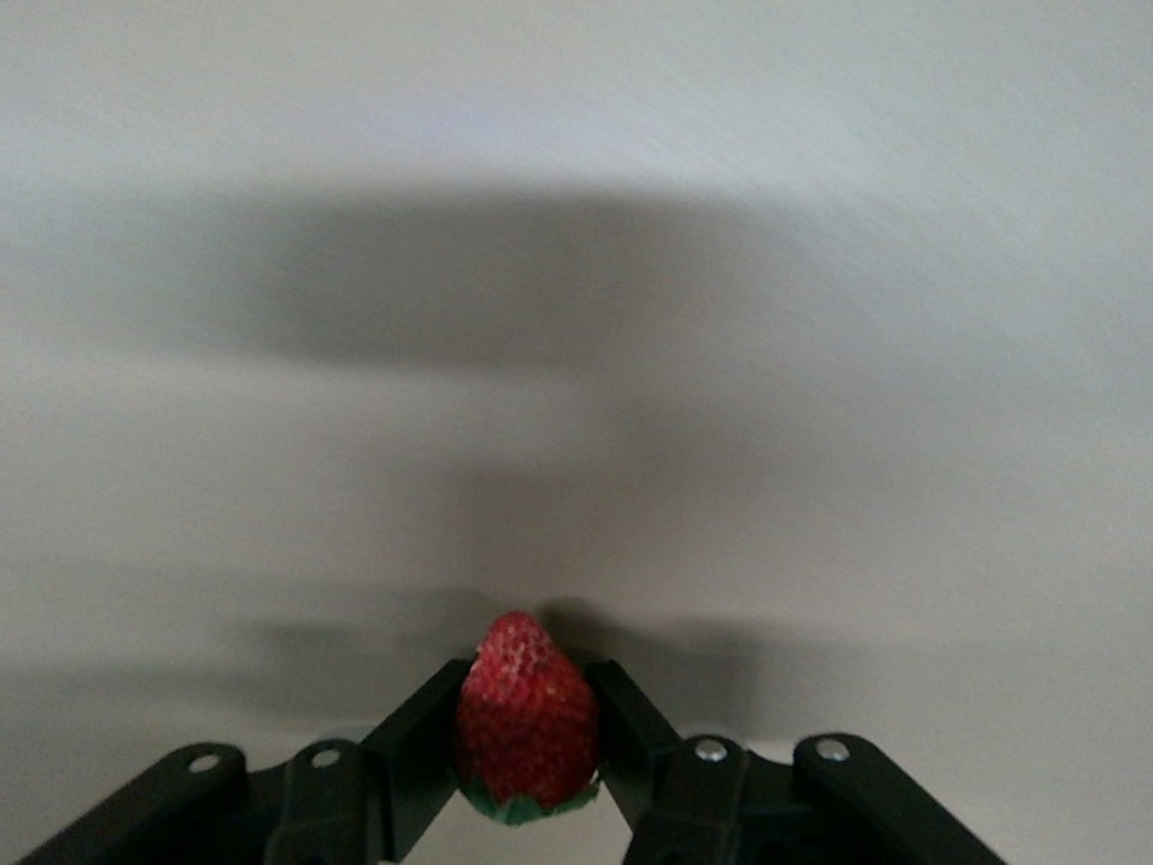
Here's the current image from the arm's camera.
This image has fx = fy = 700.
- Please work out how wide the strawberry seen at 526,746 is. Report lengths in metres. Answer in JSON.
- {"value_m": 0.027}
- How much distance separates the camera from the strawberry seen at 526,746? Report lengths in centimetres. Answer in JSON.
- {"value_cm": 12.6}
